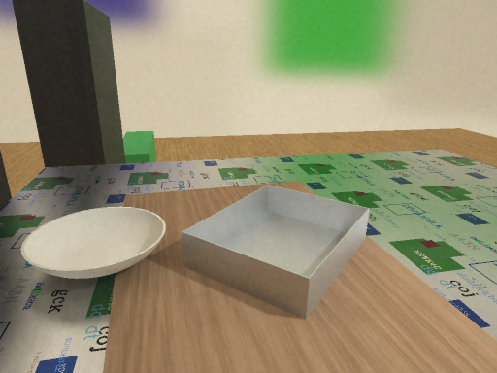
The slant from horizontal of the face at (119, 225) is 37°.
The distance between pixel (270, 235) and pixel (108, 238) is 22.6 cm.
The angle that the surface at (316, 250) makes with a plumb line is 90°.
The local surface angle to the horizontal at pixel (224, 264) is 90°.
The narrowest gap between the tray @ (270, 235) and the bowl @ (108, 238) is 2.7 cm.
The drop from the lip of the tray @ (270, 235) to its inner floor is 4.6 cm.
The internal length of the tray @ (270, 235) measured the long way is 19.7 cm.
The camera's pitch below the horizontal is 20°.
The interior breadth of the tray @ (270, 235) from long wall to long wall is 16.0 cm.
